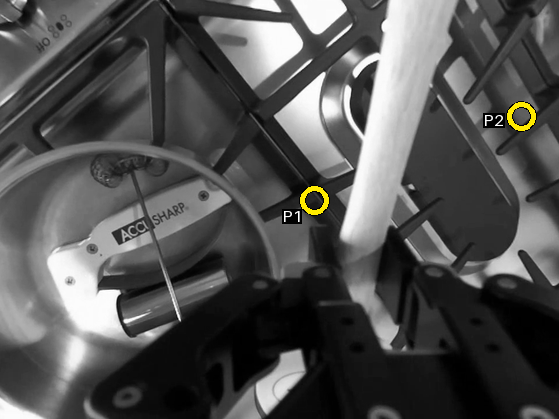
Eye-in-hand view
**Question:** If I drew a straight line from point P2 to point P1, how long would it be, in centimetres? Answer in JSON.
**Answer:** {"estimate_cm": 22}

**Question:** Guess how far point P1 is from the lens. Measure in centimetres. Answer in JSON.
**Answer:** {"estimate_cm": 35}

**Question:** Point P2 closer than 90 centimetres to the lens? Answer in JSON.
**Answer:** {"estimate": true}

